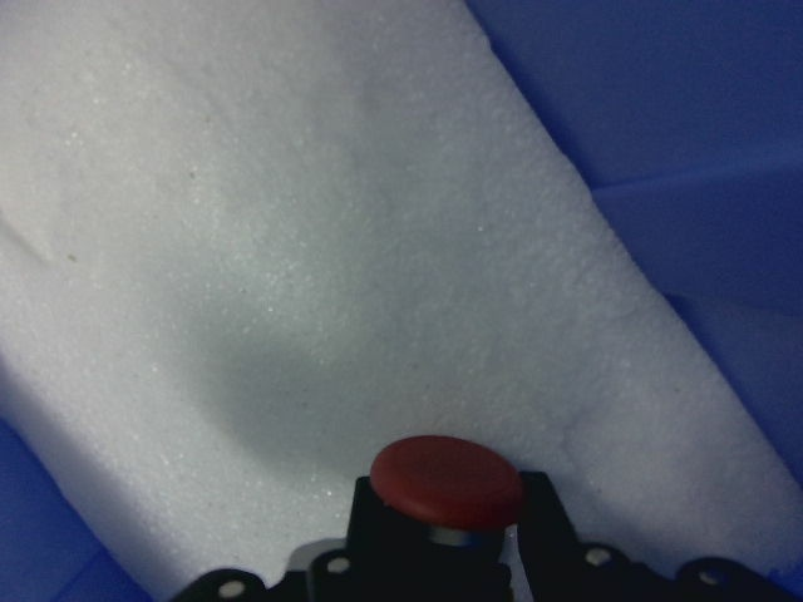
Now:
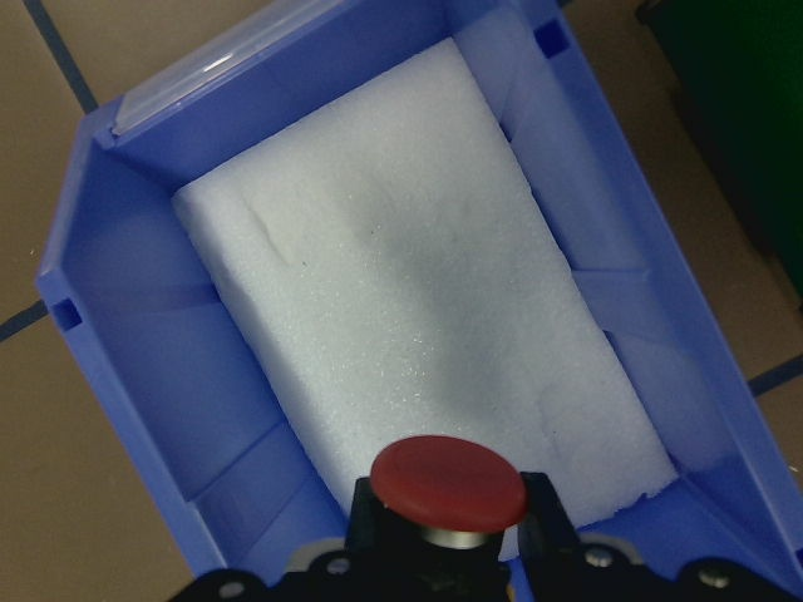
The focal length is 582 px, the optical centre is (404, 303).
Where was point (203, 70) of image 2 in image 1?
out of view
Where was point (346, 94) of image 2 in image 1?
out of view
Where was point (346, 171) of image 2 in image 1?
[118, 59]
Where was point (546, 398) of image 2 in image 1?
[576, 435]
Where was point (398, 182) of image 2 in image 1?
[224, 65]
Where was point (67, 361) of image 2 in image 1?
out of view
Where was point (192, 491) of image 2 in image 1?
out of view
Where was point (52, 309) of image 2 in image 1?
out of view
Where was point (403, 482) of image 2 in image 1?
moved
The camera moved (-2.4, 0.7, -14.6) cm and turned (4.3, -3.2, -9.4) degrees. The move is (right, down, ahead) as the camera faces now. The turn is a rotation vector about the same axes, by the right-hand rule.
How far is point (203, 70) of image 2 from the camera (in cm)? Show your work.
In image 1: out of view, so can't triangulate
Depth ≈ 27.3 cm
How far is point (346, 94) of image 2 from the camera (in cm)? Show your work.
In image 1: out of view, so can't triangulate
Depth ≈ 30.4 cm
